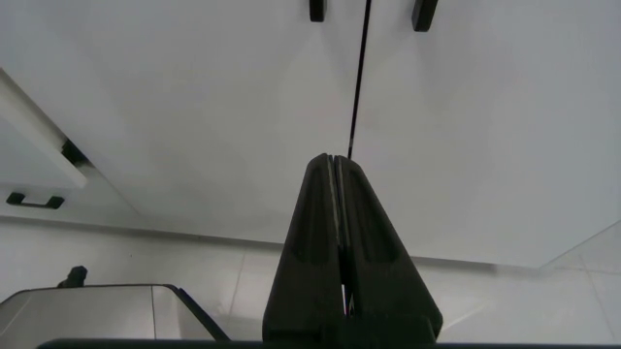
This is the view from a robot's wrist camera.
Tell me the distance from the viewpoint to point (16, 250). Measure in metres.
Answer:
0.764 m
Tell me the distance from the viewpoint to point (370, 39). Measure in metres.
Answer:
0.279 m
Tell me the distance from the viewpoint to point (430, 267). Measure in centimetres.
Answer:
73.0 cm
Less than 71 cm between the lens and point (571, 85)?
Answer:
Yep
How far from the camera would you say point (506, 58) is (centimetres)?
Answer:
28.3 cm
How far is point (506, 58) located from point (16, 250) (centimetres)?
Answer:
104.5 cm
